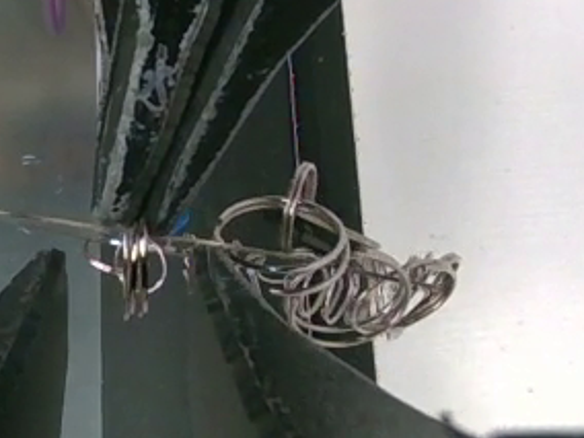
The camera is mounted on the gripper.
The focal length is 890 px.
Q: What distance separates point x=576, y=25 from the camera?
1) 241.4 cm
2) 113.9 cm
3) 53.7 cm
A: 3)
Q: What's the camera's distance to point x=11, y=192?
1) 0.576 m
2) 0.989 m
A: 1)
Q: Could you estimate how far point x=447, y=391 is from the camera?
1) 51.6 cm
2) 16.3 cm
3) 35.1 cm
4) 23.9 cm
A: 1)
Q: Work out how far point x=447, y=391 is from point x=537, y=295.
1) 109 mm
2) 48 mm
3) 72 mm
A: 3)
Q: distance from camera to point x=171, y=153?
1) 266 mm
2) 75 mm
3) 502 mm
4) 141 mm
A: 4)
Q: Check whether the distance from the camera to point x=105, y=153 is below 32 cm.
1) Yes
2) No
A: 1)
